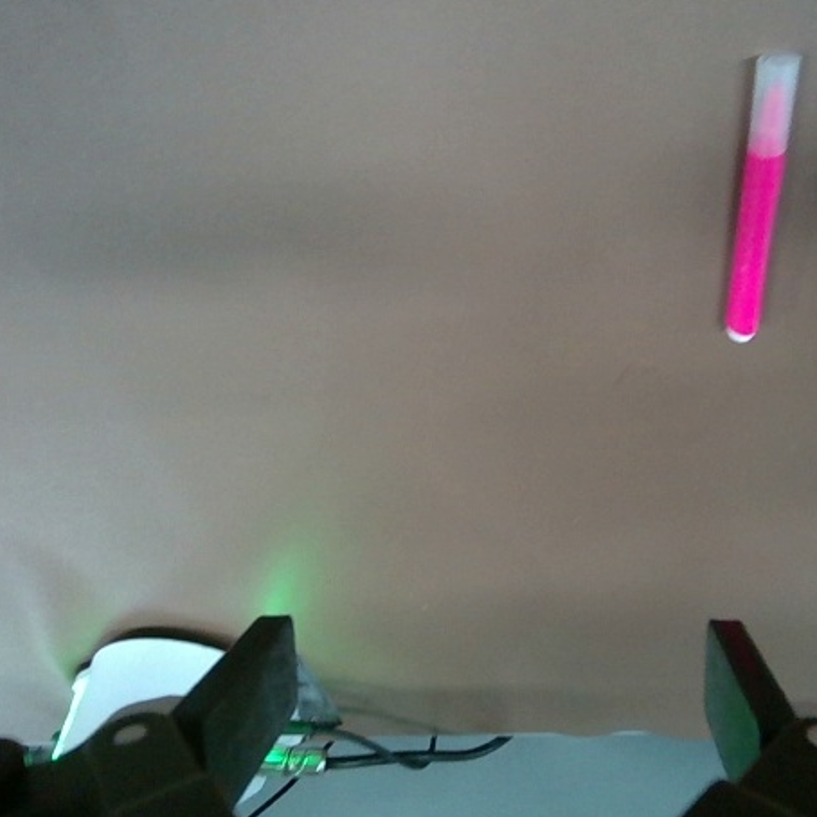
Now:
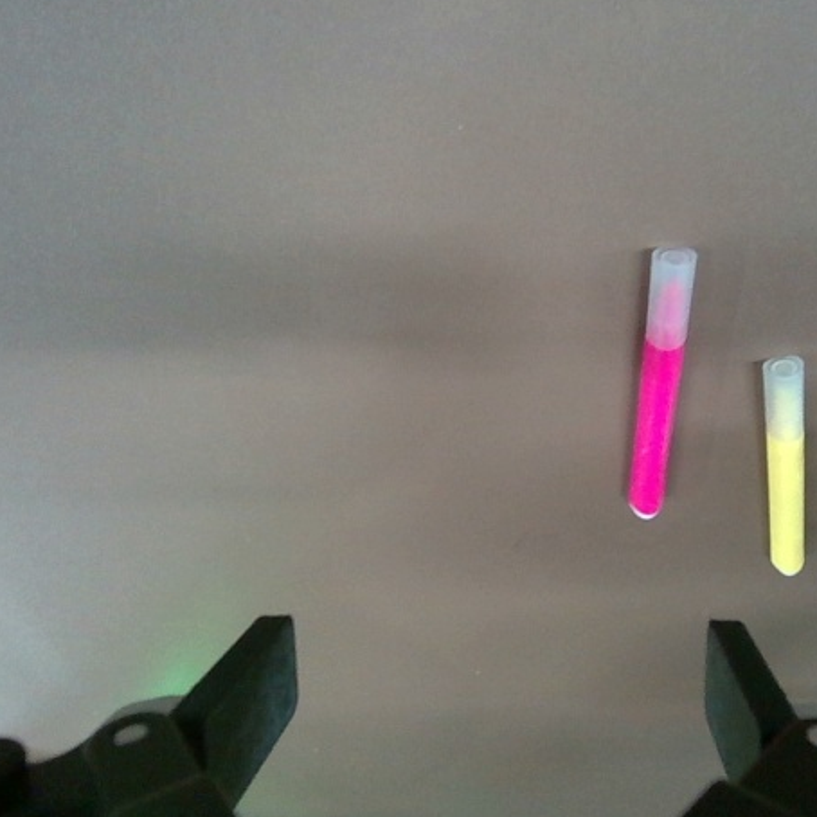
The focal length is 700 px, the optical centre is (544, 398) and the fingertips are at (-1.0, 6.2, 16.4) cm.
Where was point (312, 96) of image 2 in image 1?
out of view
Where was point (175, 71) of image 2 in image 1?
out of view
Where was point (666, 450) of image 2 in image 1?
[764, 267]
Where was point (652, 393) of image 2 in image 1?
[753, 206]
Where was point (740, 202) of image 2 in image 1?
out of view
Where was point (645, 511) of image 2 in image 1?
[742, 334]
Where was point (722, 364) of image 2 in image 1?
out of view
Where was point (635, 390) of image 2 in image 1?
[736, 204]
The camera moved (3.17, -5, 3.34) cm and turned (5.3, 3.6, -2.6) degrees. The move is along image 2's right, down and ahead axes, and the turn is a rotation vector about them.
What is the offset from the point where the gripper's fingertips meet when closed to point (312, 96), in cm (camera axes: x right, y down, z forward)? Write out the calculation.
Match in image 1: out of view, so can't triangulate
Depth by eye ≈ 21.4 cm
Right of the camera = (x - centre x) · depth / focal length = (312 - 544) · 21.4 / 700 = -7.1 cm
Down from the camera = (y - centre y) · depth / focal length = (96 - 398) · 21.4 / 700 = -9.2 cm
From the fingertips = (right, down, depth) - fingertips = (-7.1, -9.2, 21.4) - (-1.0, 6.2, 16.4) = (-6.1, -15.4, 5.0) cm
Would closing now pinch that exact spot? no
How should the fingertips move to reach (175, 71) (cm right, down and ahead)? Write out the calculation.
Match in image 1: out of view, so can't triangulate
Depth by eye ≈ 20.9 cm
Right of the camera ≈ -11.2 cm
Down from the camera ≈ -9.9 cm
From the fingertips = (right, down, depth) - fingertips = (-11.2, -9.9, 20.9) - (-1.0, 6.2, 16.4) = (-10.2, -16.1, 4.5) cm
Would closing now pinch that exact spot? no
